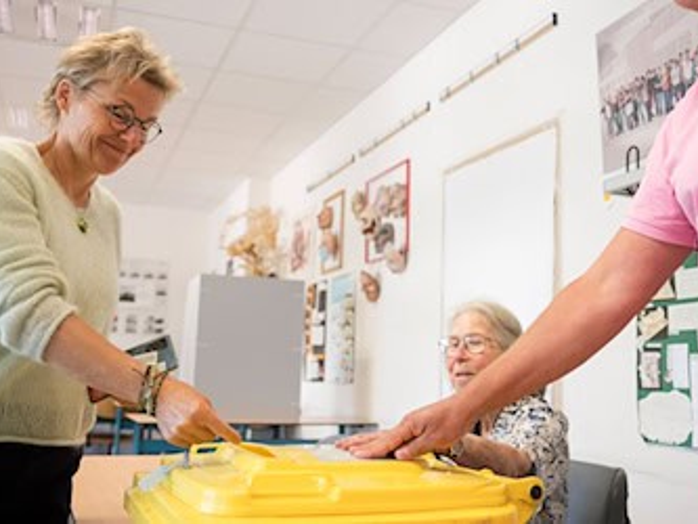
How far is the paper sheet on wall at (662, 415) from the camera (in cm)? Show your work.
Edge pixels: (672, 390), (672, 446)
Real span ≈ 14.3 cm
Span in pixels = 446 − 390 = 56 px
Focal length ≈ 690 px
Depth = focal length × real span / span in pixels = 690 × 14.3 / 56 = 176.2 cm
